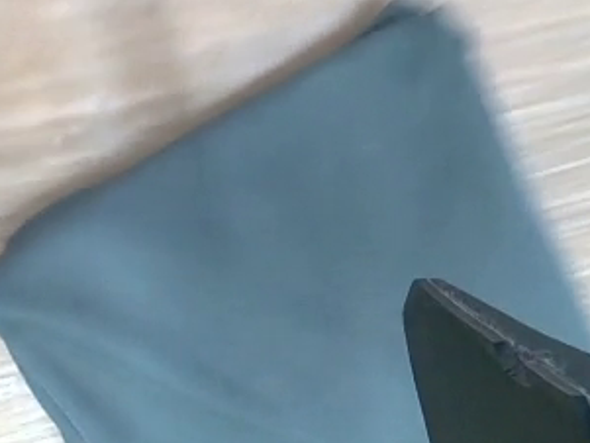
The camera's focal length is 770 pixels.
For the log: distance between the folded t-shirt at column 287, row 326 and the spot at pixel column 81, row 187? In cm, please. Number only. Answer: 9.9
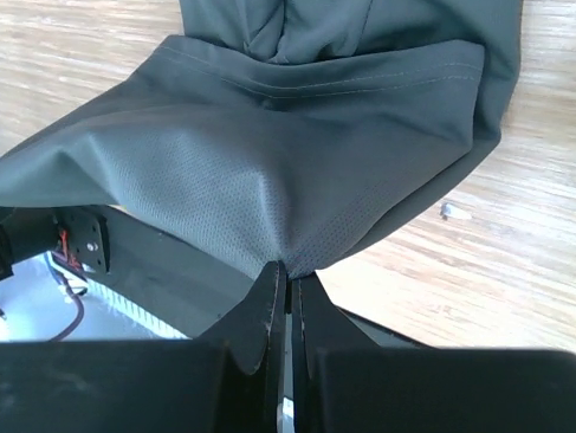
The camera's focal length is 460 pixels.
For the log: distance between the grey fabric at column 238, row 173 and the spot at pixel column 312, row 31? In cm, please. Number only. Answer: 13.4
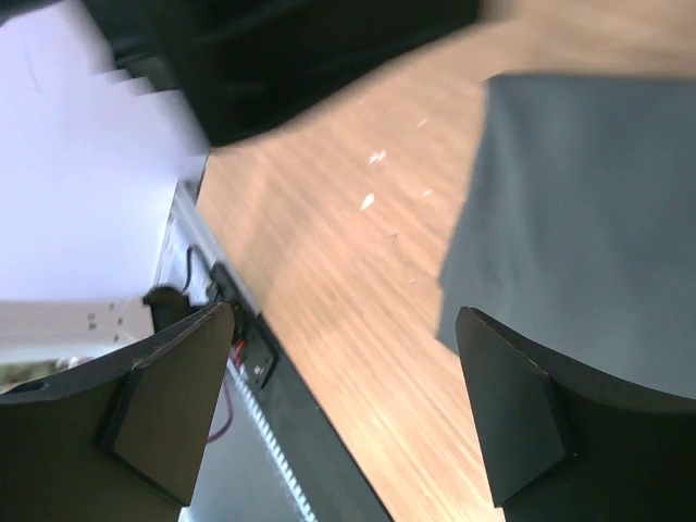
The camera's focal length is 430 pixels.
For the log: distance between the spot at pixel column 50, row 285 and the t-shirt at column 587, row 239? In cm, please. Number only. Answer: 83.8
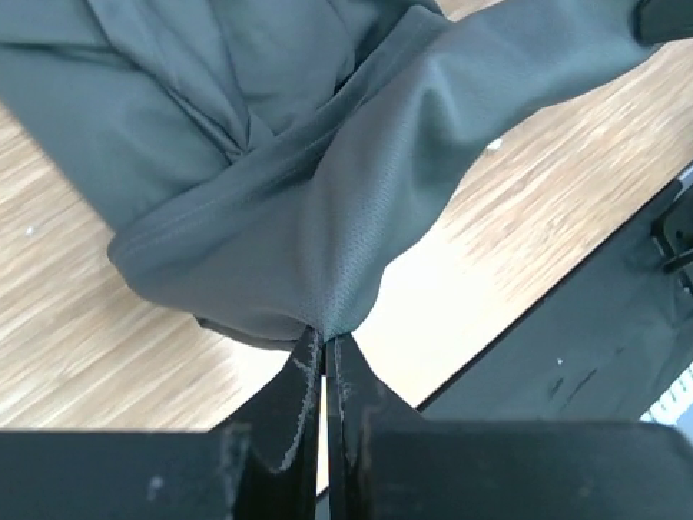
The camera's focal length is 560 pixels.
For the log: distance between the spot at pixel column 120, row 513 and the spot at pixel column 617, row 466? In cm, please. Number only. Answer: 2.9
